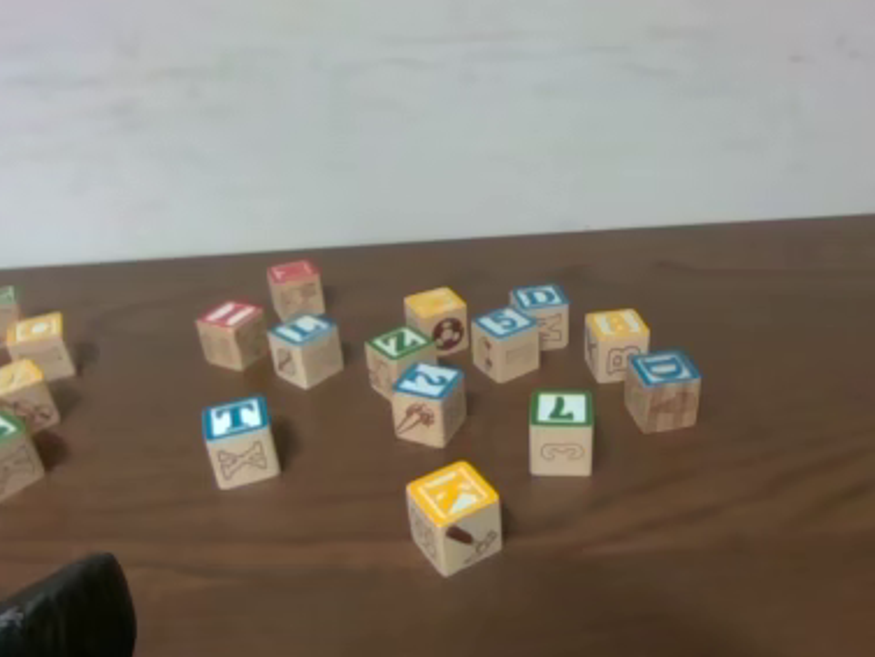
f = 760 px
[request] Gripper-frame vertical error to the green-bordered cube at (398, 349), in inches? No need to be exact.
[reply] 4 inches down
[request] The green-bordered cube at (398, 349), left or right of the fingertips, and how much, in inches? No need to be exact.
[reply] 2 inches left
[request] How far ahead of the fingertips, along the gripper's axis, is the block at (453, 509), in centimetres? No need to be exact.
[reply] 18 centimetres
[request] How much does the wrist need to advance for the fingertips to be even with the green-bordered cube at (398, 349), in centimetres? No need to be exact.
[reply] 30 centimetres
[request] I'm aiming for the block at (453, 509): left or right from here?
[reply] left
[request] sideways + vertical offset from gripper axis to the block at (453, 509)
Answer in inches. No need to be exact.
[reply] 1 inch left, then 5 inches down
